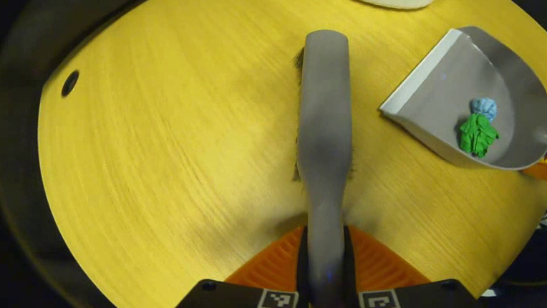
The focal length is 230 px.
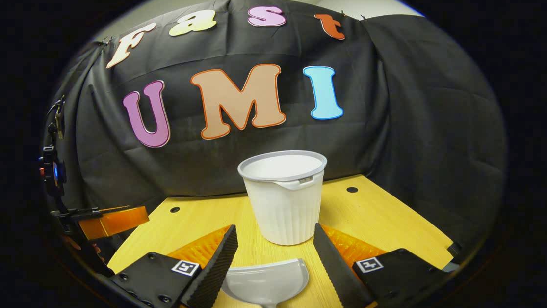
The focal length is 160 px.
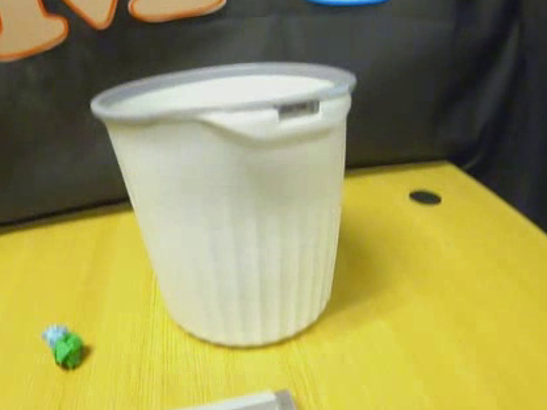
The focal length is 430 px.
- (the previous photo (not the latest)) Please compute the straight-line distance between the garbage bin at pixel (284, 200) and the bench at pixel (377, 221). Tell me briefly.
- Somewhere around 14.3 inches.
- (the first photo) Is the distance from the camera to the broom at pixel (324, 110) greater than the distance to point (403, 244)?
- no
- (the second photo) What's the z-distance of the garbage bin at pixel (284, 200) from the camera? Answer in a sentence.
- Its depth is about 12.5 inches.
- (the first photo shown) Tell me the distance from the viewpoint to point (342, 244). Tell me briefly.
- Roughly 4.3 inches from the viewpoint.
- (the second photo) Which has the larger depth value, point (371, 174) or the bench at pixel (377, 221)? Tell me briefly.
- Probably point (371, 174).
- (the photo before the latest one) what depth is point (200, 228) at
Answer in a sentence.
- I'd estimate 18.8 inches.
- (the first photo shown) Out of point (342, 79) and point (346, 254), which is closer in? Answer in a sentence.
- That would be point (346, 254).
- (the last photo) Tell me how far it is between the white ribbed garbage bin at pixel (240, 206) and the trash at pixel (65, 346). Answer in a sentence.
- My estimate is 9.5 inches.
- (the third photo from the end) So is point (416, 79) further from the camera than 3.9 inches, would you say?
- yes
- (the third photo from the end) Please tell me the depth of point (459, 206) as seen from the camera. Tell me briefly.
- Close to 6.0 inches.
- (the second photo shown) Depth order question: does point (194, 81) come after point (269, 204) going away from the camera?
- yes
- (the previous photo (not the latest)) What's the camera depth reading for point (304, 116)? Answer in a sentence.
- Point (304, 116) sits about 25.5 inches away.
